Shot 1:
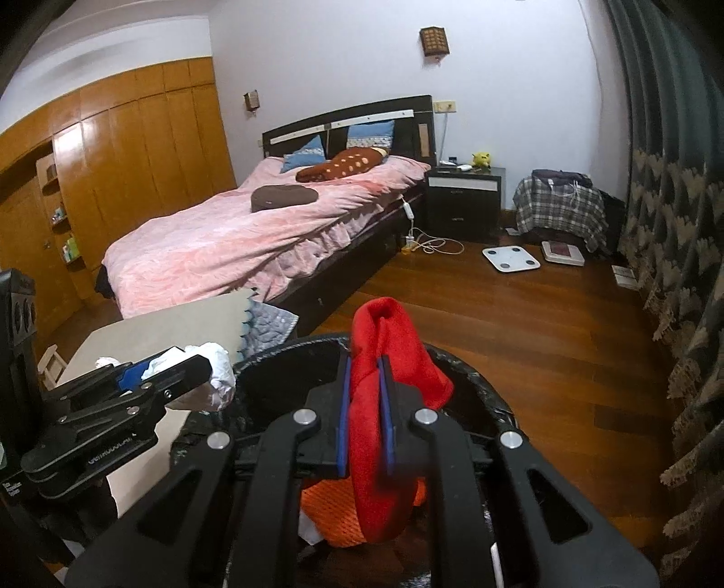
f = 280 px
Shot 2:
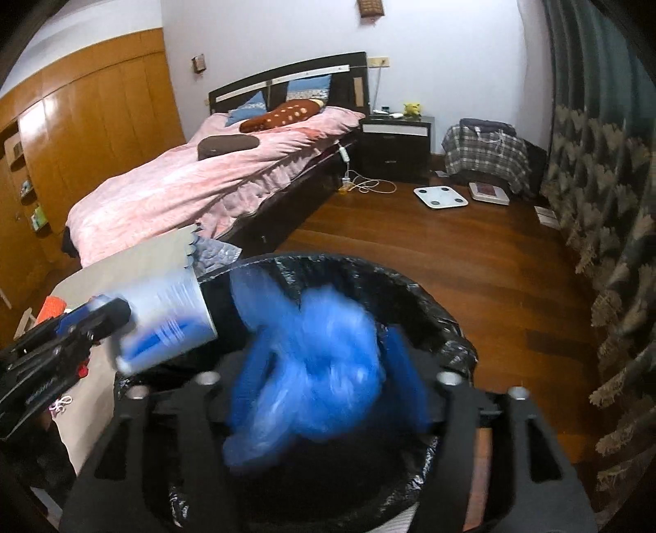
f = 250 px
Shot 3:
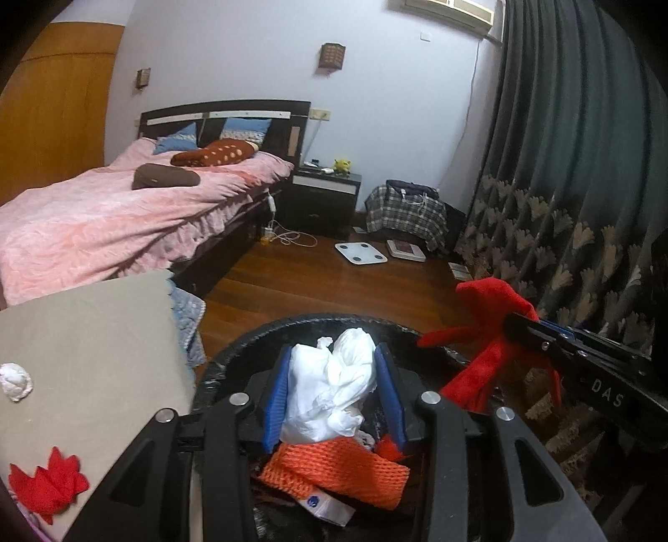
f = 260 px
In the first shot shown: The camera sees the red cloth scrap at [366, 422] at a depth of 0.095 m.
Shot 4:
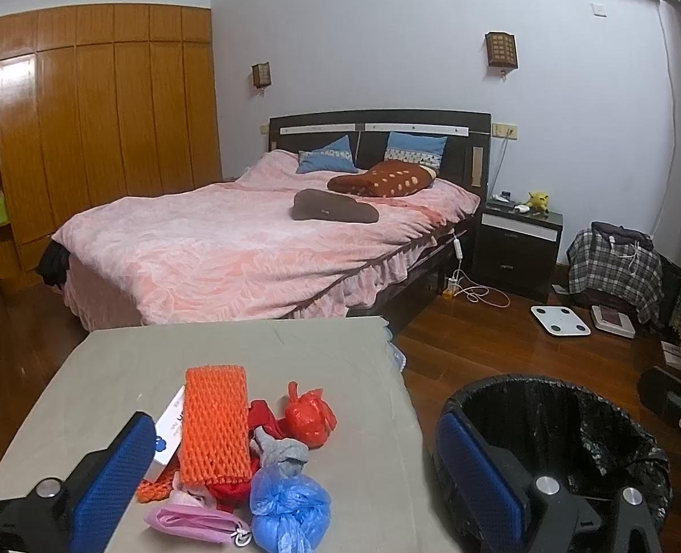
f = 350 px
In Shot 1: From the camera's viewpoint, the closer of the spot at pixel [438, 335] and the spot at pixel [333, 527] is the spot at pixel [333, 527].
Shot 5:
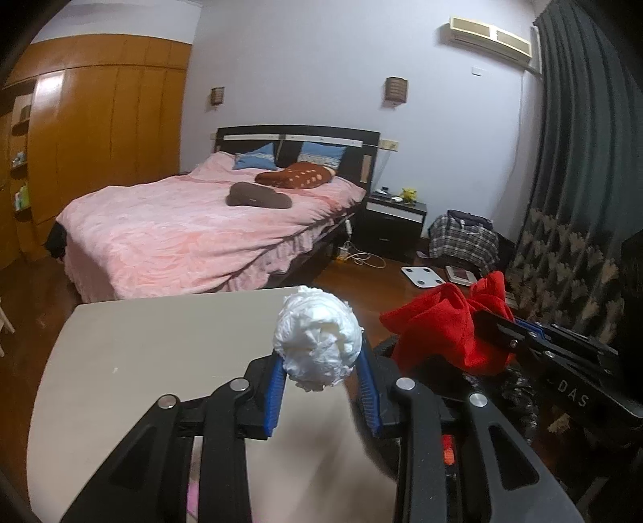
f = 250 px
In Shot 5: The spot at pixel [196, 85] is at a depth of 2.301 m.
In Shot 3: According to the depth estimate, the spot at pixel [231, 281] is 1.239 m from the camera.
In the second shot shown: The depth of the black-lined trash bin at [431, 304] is 0.235 m.
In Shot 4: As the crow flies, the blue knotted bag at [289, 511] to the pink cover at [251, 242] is 0.838 m.
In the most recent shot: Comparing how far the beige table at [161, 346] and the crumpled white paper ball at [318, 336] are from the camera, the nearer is the crumpled white paper ball.
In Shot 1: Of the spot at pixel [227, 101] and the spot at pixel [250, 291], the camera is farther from the spot at pixel [227, 101].
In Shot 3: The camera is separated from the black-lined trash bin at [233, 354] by 0.253 m.
